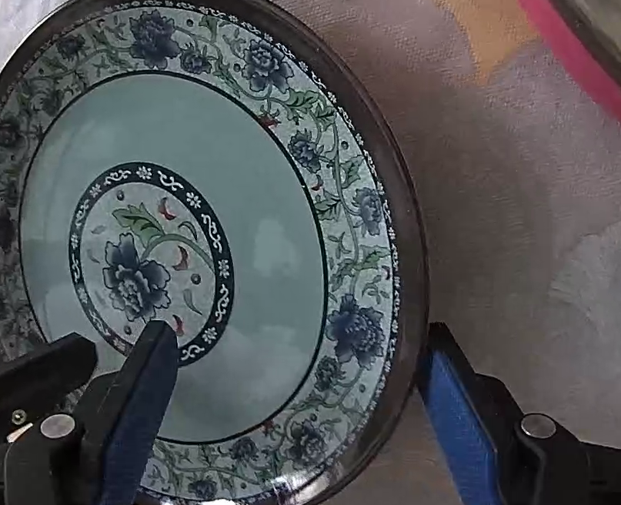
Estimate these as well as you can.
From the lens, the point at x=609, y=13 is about 9.3cm away.
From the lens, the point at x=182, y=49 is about 10.6cm away.
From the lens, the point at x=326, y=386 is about 11.7cm away.
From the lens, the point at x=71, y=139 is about 12.7cm away.
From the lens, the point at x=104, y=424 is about 7.6cm away.
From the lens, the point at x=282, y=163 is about 11.0cm away.
